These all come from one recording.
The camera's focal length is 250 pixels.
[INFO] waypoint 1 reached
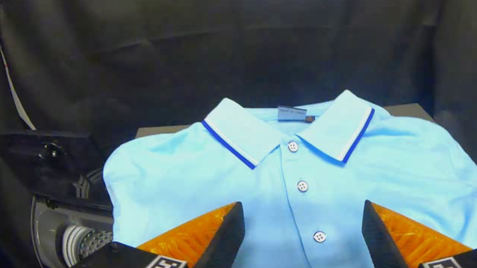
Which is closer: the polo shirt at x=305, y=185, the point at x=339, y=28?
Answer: The polo shirt at x=305, y=185
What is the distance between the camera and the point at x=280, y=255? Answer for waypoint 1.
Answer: 160 mm
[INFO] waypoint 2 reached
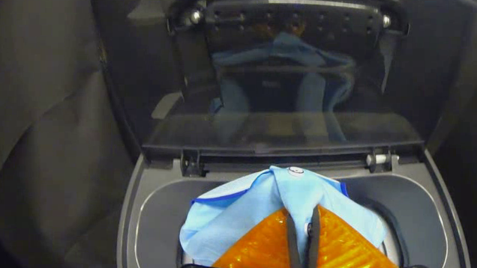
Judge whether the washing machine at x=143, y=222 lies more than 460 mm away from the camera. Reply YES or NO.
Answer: NO
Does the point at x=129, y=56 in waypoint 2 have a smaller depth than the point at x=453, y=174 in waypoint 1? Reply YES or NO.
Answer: NO
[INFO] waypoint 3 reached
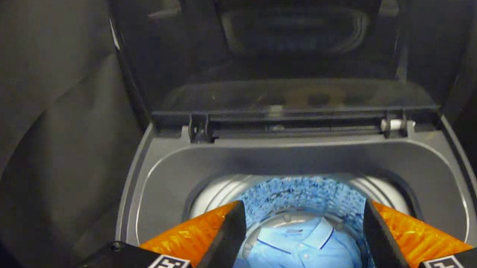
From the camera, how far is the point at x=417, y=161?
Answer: 227 mm
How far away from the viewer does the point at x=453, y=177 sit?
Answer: 192 mm
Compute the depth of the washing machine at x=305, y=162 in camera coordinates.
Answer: 278 mm
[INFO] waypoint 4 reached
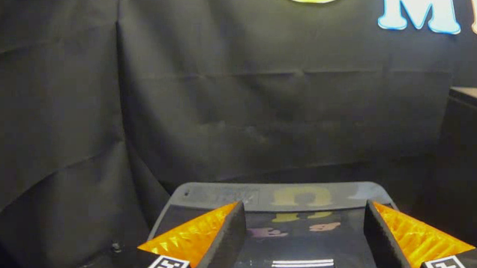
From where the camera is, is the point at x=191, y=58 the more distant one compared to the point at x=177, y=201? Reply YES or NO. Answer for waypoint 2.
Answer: NO
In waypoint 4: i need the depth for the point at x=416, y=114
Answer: 720 mm
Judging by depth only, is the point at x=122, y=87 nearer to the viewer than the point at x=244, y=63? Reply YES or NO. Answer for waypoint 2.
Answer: NO
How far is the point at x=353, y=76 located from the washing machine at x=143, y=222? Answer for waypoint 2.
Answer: 290 mm
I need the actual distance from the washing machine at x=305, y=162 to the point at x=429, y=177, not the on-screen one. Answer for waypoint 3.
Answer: 150 mm
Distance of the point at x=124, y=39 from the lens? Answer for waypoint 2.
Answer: 219 mm
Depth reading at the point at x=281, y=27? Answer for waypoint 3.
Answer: 202 mm
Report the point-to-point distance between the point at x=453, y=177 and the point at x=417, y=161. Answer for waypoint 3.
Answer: 52 mm
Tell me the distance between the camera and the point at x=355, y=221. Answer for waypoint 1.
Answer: 165 mm
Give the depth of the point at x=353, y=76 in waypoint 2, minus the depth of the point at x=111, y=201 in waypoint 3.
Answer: -405 mm
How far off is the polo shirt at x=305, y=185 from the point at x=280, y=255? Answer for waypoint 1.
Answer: 72 mm
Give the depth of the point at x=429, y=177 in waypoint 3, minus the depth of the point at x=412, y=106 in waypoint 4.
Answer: -503 mm
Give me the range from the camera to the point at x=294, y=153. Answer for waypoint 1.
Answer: 225 mm
